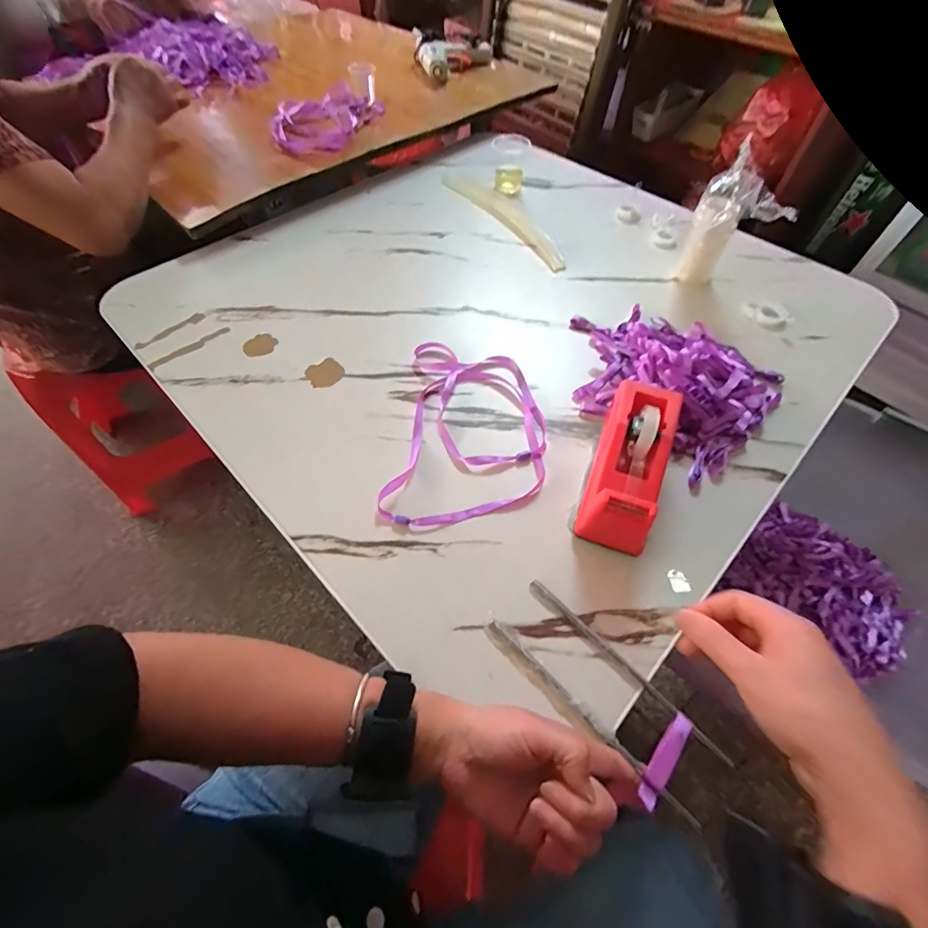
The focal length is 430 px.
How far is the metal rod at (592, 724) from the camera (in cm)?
31.4
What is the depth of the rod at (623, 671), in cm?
33.7
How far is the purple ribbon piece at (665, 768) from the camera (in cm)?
29.7
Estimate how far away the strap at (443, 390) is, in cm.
45.6
